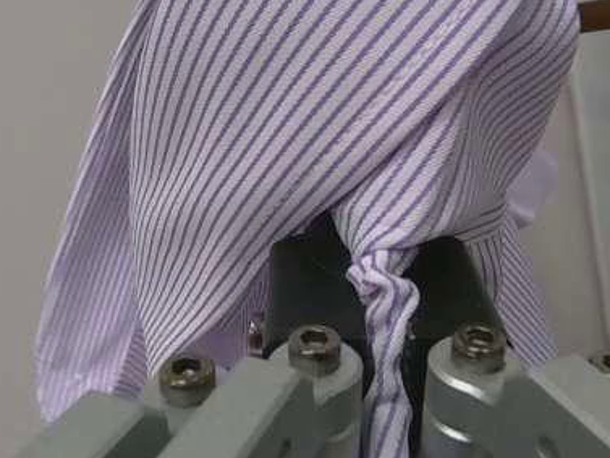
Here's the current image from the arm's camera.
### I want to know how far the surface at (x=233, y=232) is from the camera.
Roughly 0.181 meters.

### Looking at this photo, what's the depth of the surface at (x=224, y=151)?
Around 0.175 meters.

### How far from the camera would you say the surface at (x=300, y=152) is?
0.169 meters from the camera.

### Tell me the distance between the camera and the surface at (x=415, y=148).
Approximately 0.161 meters.

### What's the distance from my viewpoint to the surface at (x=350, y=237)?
About 0.169 meters from the camera.

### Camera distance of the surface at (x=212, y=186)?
About 0.178 meters.

